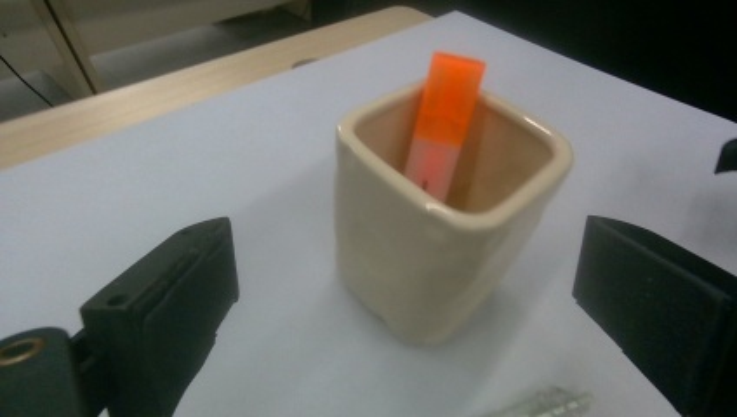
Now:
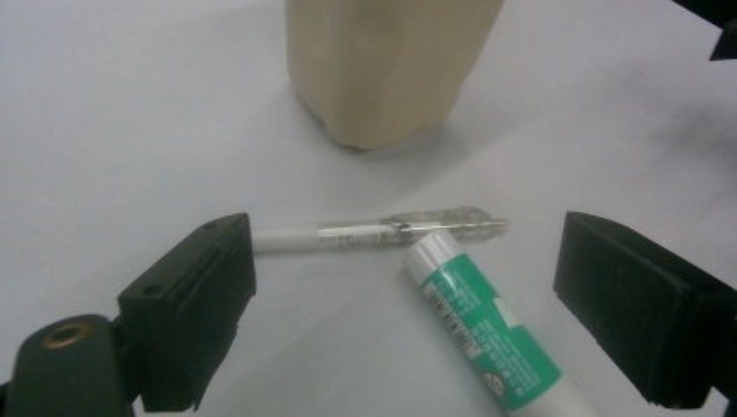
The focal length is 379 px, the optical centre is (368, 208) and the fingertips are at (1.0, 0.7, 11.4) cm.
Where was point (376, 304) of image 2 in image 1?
out of view
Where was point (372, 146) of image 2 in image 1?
[438, 339]
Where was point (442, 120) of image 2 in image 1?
[495, 286]
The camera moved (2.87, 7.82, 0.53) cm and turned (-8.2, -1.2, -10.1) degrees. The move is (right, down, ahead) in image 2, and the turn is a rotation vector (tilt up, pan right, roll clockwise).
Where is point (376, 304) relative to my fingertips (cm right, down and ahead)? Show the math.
Same point in image 1: out of view, so can't triangulate
Estimated depth ≈ 16.5 cm
Right of the camera = (x - centre x) × depth / focal length = (376 - 368) × 16.5 / 379 = 0.3 cm
Down from the camera = (y - centre y) × depth / focal length = (304 - 208) × 16.5 / 379 = 4.2 cm
Offset = (right, down, depth) - fingertips = (0.3, 4.2, 16.5) - (1.0, 0.7, 11.4) = (-0.7, 3.5, 5.1) cm
Between the fingers? no
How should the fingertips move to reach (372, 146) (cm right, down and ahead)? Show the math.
Same point in image 1: (438, 339)
Lens distortion: small
With the camera's turn undone = (438, 339) rotated by (8.2, 1.2, 10.1) degrees = (425, 292)
Parallax in y = 292 - 146 = 146 px
Pixels from centre = 292 - 208 = 84 px
Depth = (focal length × move down - pixels from centre × move ahead) / parallax = (379 × 7.82 - 84 × 0.53) / 146 = (2963.78 - 44.52) / 146 = 2919.26 / 146 = 20.0 cm
Right of the camera = (x - centre x) × depth / focal length = (372 - 368) × 20.0 / 379 = 0.2 cm
Down from the camera = (y - centre y) × depth / focal length = (146 - 208) × 20.0 / 379 = -3.3 cm
Offset = (right, down, depth) - fingertips = (0.2, -3.3, 20.0) - (1.0, 0.7, 11.4) = (-0.8, -4.0, 8.6) cm
Between the fingers? no
